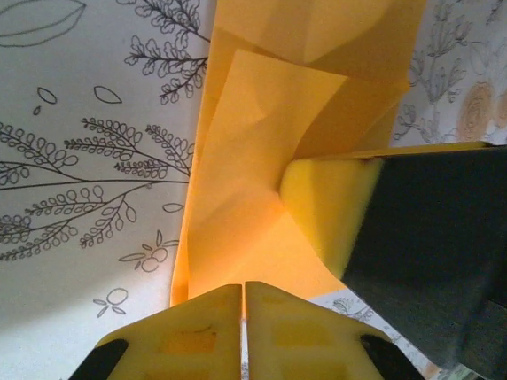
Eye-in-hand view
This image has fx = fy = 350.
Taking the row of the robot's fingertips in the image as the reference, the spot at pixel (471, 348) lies below it.
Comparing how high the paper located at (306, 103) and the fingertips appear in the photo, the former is higher.
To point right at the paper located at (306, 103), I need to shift 0.8 inches to the right and 1.6 inches up.
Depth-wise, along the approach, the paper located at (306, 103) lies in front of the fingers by 1.9 inches.
